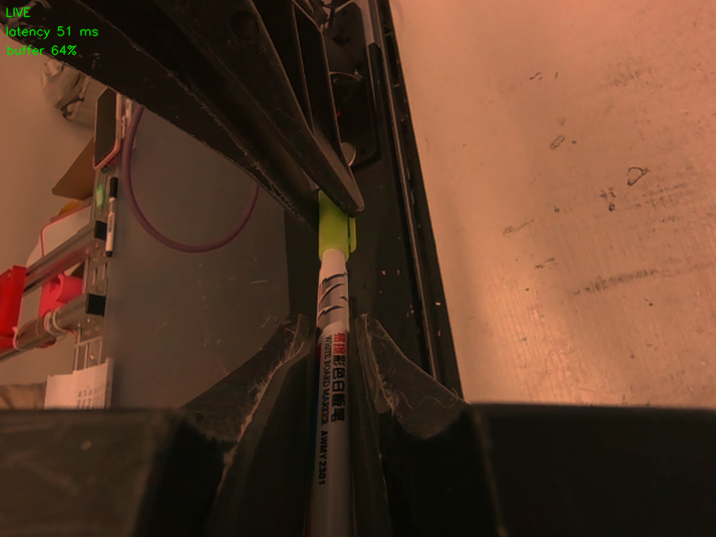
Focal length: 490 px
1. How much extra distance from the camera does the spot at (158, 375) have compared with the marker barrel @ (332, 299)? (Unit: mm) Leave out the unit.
430
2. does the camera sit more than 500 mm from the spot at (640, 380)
no
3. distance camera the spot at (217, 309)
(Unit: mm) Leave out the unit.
547
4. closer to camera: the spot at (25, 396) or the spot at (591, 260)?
spot at (591, 260)
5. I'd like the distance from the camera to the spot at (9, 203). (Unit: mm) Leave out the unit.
2155
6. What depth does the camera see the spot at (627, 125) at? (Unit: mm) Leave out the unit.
327
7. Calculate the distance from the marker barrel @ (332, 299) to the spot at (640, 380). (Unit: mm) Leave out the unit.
224
